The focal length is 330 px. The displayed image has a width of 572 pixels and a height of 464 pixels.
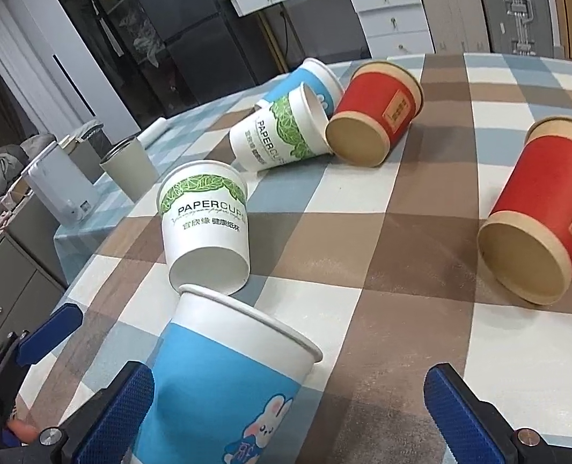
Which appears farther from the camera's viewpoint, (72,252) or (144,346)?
(72,252)

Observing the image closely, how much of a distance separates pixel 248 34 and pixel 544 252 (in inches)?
93.05

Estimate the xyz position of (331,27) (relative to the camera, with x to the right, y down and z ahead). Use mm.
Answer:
(322, -1493, 2031)

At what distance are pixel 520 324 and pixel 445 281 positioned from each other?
5.4cm

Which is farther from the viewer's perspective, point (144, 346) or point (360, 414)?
point (144, 346)

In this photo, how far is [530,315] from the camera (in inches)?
5.44

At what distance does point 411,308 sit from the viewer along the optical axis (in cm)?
17.3

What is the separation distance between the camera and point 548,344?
0.12 m

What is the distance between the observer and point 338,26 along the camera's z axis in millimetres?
1999

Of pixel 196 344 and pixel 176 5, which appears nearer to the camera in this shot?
pixel 196 344

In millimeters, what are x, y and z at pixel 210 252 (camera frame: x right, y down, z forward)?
(-47, 12, 200)

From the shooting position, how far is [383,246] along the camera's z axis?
0.21 m

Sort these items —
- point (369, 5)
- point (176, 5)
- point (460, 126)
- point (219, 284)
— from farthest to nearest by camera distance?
1. point (176, 5)
2. point (369, 5)
3. point (460, 126)
4. point (219, 284)

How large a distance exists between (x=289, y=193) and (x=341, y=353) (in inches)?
6.66

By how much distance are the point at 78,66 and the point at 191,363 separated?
3.61 metres

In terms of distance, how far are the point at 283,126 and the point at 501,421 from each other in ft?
0.92

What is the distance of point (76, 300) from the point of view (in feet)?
1.07

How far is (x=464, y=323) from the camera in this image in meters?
0.15

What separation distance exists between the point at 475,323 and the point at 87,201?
3.221 ft

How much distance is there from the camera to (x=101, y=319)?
27.9 cm

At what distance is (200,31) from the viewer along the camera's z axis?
6.228ft

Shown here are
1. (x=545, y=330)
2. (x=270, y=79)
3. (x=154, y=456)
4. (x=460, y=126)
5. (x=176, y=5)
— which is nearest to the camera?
(x=154, y=456)

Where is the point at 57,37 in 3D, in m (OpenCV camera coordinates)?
(-2.246, -2.050, 2.263)
